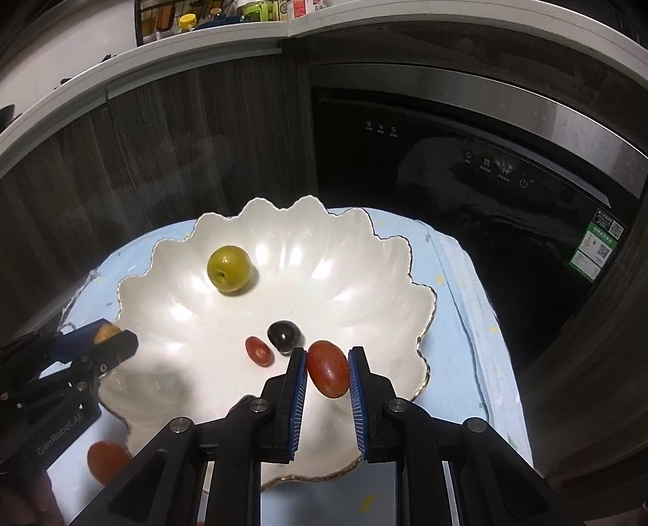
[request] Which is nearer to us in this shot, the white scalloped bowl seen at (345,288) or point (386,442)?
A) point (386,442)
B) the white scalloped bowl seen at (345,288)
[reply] A)
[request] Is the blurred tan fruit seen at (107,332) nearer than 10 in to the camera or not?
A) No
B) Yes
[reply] B)
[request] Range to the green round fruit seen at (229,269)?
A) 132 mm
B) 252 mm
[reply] B)
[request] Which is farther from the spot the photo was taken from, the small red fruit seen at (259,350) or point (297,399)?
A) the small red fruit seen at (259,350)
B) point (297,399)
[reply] A)
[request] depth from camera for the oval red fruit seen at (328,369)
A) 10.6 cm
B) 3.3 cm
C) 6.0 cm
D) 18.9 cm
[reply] A)
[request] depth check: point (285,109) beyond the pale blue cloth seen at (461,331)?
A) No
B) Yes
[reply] B)
